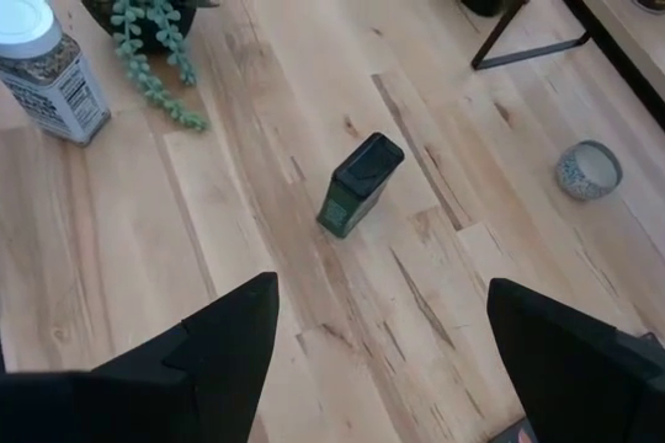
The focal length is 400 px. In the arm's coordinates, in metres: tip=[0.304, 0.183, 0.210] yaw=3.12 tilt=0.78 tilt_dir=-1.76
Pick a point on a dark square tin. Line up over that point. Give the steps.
Dark square tin: at (360, 185)
Going straight down, the gripper lands at: (317, 359)
Error right in the picture ≈ 0.020 m
Error up in the picture ≈ 0.111 m
Picture right, in the arm's axes = (cos(yaw), sin(yaw)) = (cos(3.12), sin(3.12)) = (-1.000, 0.022)
Picture up, in the arm's axes = (-sin(yaw), cos(yaw)) = (-0.022, -1.000)
Move = error right * picture right + error up * picture up = 0.020 * (-1.000, 0.022) + 0.111 * (-0.022, -1.000) = (-0.022, -0.111) m
Goal = tip + move = (0.304, 0.183) + (-0.022, -0.111) = (0.282, 0.072) m
Length of the move = sqrt((-0.022)^2 + (-0.111)^2) = 0.113 m
Lined up to begin with (within 0.02 m)? 0.113 >= 0.02, so no
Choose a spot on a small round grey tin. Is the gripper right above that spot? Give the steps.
Small round grey tin: at (590, 169)
Going straight down, the gripper lands at: (317, 359)
Error right in the picture ≈ 0.274 m
Error up in the picture ≈ 0.189 m
Picture right, in the arm's axes = (cos(yaw), sin(yaw)) = (cos(3.12), sin(3.12)) = (-1.000, 0.022)
Picture up, in the arm's axes = (-sin(yaw), cos(yaw)) = (-0.022, -1.000)
Move = error right * picture right + error up * picture up = 0.274 * (-1.000, 0.022) + 0.189 * (-0.022, -1.000) = (-0.278, -0.183) m
Goal = tip + move = (0.304, 0.183) + (-0.278, -0.183) = (0.026, 0.000) m
Length of the move = sqrt((-0.278)^2 + (-0.183)^2) = 0.333 m
Lined up (within 0.02 m)? 0.333 >= 0.02, so no
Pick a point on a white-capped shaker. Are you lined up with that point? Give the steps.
White-capped shaker: at (37, 68)
Going straight down, the gripper lands at: (317, 359)
Error right in the picture ≈ -0.198 m
Error up in the picture ≈ 0.170 m
Picture right, in the arm's axes = (cos(yaw), sin(yaw)) = (cos(3.12), sin(3.12)) = (-1.000, 0.022)
Picture up, in the arm's axes = (-sin(yaw), cos(yaw)) = (-0.022, -1.000)
Move = error right * picture right + error up * picture up = -0.198 * (-1.000, 0.022) + 0.170 * (-0.022, -1.000) = (0.194, -0.174) m
Goal = tip + move = (0.304, 0.183) + (0.194, -0.174) = (0.498, 0.009) m
Length of the move = sqrt(0.194^2 + (-0.174)^2) = 0.261 m
Lined up (within 0.02 m)? 0.261 >= 0.02, so no
